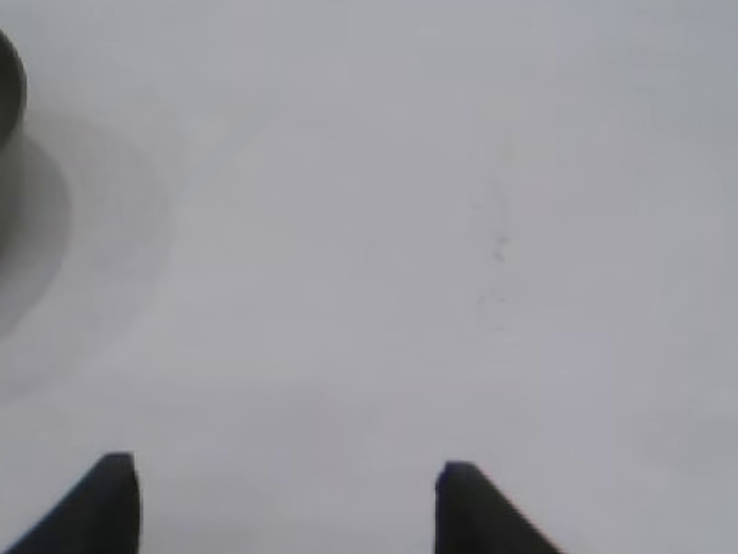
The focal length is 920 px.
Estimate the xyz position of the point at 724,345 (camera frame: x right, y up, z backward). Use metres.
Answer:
(0.158, -0.031, -0.428)

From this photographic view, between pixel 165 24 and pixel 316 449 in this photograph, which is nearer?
pixel 316 449

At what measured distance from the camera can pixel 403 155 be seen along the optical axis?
0.52 metres

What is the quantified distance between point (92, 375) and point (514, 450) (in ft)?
0.63

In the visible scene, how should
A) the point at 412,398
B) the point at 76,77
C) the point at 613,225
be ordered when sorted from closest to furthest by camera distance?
the point at 412,398 < the point at 613,225 < the point at 76,77

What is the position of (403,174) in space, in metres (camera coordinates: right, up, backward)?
(0.019, 0.056, -0.506)

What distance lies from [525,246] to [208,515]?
0.21m

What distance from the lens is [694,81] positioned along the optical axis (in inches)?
21.90

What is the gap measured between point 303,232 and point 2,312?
6.13 inches

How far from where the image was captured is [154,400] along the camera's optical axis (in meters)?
0.41

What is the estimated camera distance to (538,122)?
0.53 m

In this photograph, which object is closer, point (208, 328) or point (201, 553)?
point (201, 553)

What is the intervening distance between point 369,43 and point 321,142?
0.329 feet

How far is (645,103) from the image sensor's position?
1.785 ft

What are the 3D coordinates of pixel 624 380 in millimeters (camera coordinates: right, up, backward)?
(111, -46, -415)

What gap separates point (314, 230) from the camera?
0.48 m

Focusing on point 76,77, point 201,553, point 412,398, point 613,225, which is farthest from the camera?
point 76,77

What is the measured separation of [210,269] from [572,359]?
0.18 metres

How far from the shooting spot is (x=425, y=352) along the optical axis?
0.42 m

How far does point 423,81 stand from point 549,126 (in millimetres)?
82

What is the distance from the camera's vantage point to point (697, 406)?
1.333 ft

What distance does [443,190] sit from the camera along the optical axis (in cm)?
49.7

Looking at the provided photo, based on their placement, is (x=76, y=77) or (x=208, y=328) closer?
(x=208, y=328)
